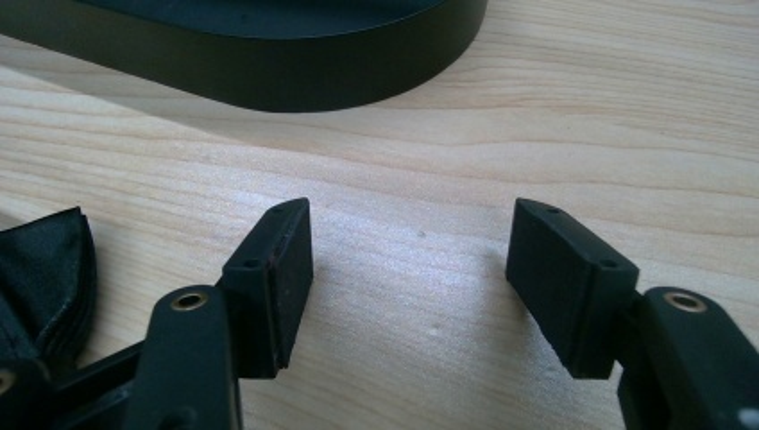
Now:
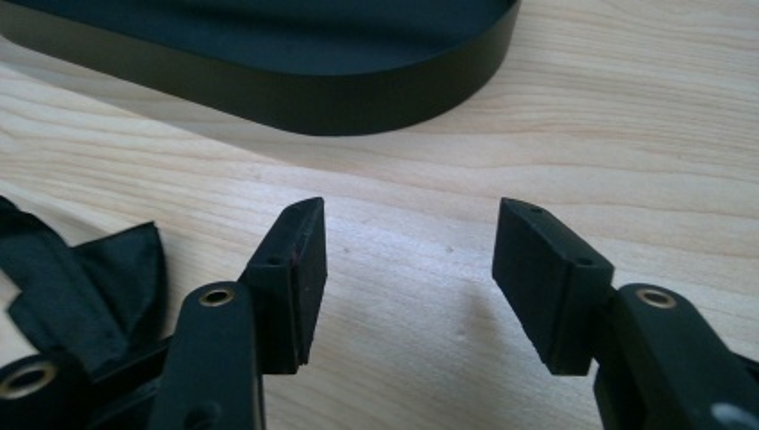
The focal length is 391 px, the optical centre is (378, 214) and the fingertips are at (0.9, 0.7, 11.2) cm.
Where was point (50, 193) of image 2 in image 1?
out of view
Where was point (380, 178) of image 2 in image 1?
[345, 157]
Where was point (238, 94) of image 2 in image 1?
[184, 63]
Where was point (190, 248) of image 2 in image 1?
[126, 238]
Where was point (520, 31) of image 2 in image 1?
[493, 2]
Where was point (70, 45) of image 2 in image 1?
out of view
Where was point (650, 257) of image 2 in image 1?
[636, 238]
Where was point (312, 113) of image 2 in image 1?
[268, 85]
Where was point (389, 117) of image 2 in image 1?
[358, 90]
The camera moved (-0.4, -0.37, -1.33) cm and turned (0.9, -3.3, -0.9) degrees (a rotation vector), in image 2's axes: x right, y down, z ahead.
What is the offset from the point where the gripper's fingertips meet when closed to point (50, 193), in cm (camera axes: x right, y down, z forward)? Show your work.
In image 1: out of view, so can't triangulate
Estimated depth ≈ 14.6 cm
Right of the camera ≈ -12.4 cm
Down from the camera ≈ -0.8 cm
Offset = (right, down, depth) - fingertips = (-12.4, -0.8, 14.6) - (0.9, 0.7, 11.2) = (-13.3, -1.5, 3.4) cm
Is that point where the fingertips would close? no
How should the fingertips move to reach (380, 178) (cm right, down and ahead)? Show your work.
In image 1: (345, 157)
Lens distortion: small
Corrected for the turn = (345, 157) rotated by (-0.9, 3.3, 0.9) degrees = (368, 163)
Parallax in y = 163 - 178 = -15 px
Pixels from centre = 163 - 214 = -51 px
Depth = (focal length * move down - pixels from centre * move ahead) / parallax = (391 * (-0.37) - (-51) * (-1.33)) / (-15) = (-144.67 - 67.83) / (-15) = -212.5 / (-15) = 14.2 cm
Right of the camera = (x - centre x) * depth / focal length = (380 - 378) * 14.2 / 391 = 0.1 cm
Down from the camera = (y - centre y) * depth / focal length = (178 - 214) * 14.2 / 391 = -1.3 cm
Offset = (right, down, depth) - fingertips = (0.1, -1.3, 14.2) - (0.9, 0.7, 11.2) = (-0.8, -2.0, 3.0) cm
Is that point where the fingertips would close? no
